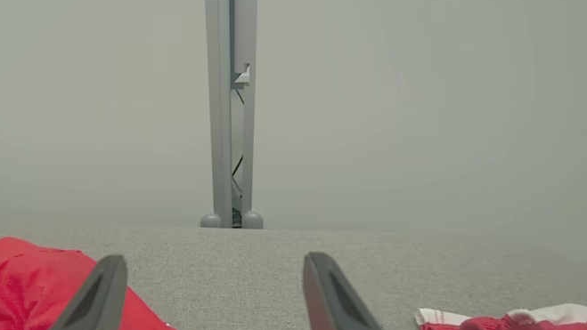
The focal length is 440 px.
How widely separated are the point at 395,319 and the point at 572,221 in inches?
25.02

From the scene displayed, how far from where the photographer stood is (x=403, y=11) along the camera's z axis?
70.9 centimetres

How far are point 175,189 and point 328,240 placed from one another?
1.240ft

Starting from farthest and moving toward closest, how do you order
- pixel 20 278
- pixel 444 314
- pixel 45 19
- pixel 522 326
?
pixel 45 19 > pixel 444 314 > pixel 522 326 > pixel 20 278

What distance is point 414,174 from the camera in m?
0.802

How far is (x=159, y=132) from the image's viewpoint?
73.4 cm

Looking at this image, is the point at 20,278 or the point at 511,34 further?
the point at 511,34

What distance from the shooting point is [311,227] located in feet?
2.705

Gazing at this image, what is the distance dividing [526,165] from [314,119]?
1.175 ft

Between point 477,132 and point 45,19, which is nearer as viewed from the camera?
point 45,19

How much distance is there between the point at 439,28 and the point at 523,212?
358 millimetres

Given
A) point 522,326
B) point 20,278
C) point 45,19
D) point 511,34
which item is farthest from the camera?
point 511,34

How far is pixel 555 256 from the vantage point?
0.516m

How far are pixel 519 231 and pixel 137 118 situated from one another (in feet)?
2.294

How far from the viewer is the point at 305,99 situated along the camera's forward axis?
2.441 ft

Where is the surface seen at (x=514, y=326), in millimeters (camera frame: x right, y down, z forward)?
(145, 108, 306)

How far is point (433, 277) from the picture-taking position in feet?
1.413

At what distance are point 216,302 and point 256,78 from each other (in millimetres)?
451

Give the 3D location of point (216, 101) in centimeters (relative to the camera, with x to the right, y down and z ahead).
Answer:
(-12.7, -10.3, 73.1)

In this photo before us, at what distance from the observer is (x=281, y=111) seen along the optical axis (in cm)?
74.9

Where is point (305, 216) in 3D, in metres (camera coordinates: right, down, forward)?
(0.021, 0.096, 0.823)

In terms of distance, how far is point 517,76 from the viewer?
0.754 metres
